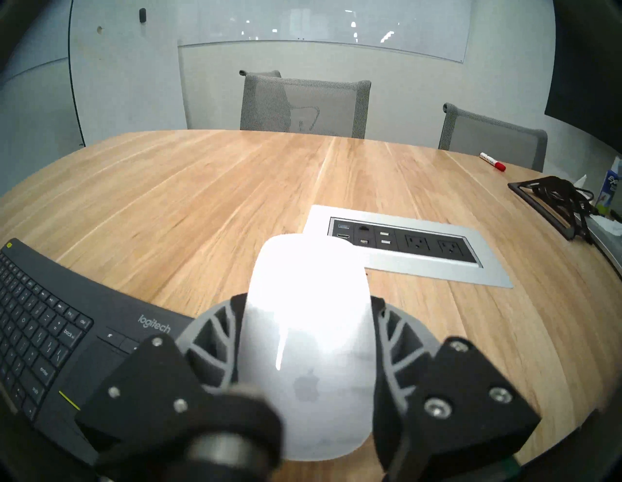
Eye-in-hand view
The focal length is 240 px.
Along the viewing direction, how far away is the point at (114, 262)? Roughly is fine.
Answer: Depth: 9 in.
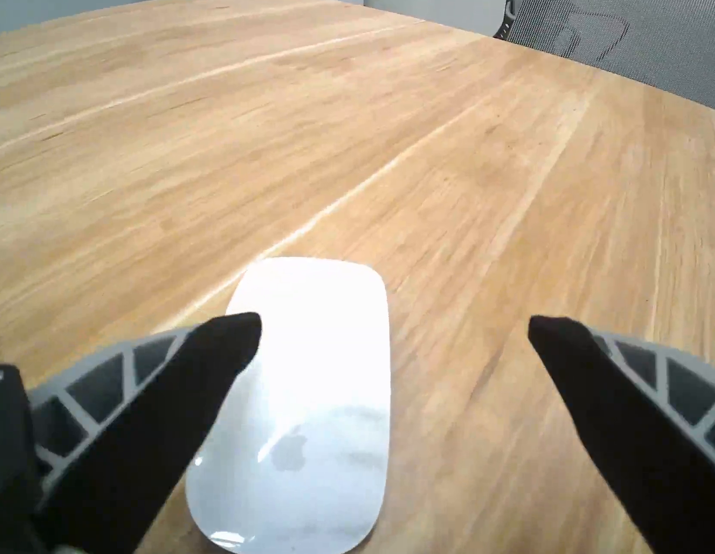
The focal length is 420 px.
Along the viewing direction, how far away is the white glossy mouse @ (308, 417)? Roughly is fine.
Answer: Depth: 5 in.
